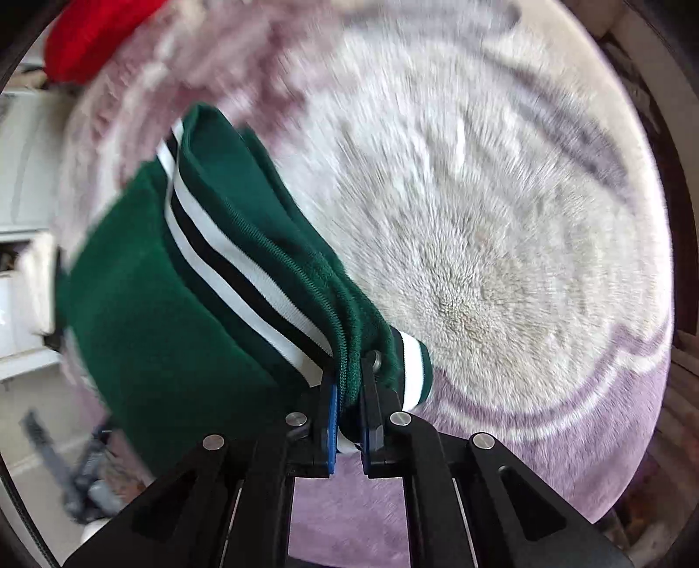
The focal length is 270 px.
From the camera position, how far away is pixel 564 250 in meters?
0.20

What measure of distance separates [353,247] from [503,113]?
214 millimetres

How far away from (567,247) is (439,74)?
0.22m

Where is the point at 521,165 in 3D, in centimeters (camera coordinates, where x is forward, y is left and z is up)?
(19.7, -16.8, 12.5)

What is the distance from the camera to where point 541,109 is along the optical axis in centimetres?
18.0

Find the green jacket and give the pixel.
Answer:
(144,315)

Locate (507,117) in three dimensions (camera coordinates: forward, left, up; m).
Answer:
(0.192, -0.164, 0.181)

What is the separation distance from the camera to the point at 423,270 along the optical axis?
8.49 inches

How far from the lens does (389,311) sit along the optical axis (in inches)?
8.54

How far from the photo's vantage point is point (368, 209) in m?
0.22

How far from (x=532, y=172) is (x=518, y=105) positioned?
8.3 centimetres

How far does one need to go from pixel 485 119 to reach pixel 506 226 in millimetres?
112

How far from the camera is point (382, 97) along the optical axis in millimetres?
203

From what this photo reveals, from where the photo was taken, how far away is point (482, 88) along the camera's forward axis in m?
0.19

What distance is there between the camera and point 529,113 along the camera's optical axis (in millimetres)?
185

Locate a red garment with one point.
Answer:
(96, 34)
